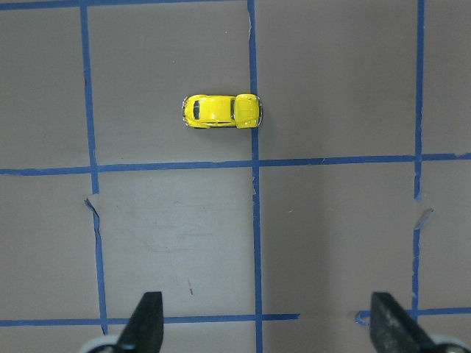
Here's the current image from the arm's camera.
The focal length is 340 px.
1. I'm aiming for the yellow beetle car: left or right from here?
left
2. I need the approach-axis distance from the fingertips to the yellow beetle car. Report lengths in mm.
320
3. Looking at the wrist camera feed, what's the up/down separation between the yellow beetle car and the gripper's pointing line (mm)?
up: 112
